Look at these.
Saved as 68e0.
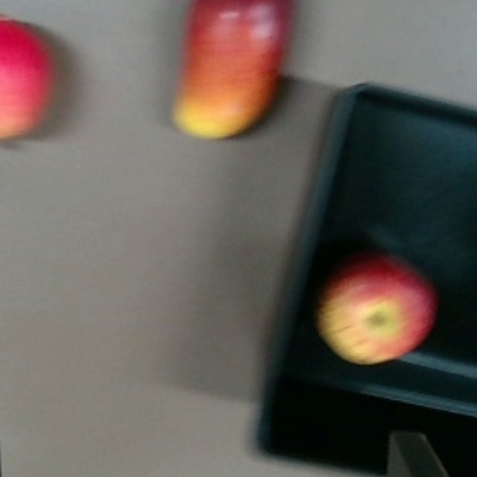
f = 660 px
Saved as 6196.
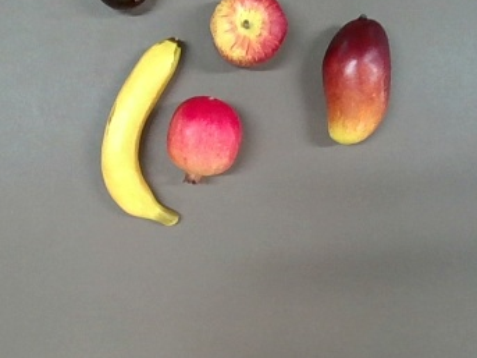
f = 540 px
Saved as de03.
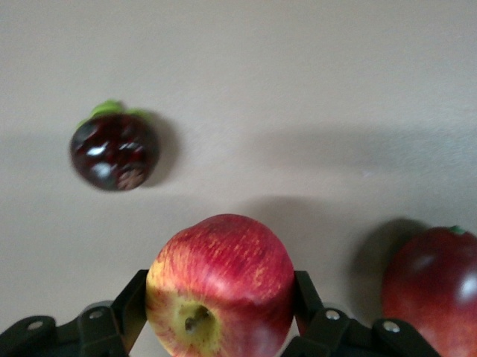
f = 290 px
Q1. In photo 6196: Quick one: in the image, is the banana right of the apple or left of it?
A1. left

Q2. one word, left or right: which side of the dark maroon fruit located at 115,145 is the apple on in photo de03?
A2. right

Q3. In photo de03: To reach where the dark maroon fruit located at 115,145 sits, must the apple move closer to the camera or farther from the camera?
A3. farther

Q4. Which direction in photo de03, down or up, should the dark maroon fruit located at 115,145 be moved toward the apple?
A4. down

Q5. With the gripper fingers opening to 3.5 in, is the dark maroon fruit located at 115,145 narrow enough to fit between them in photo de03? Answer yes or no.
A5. yes

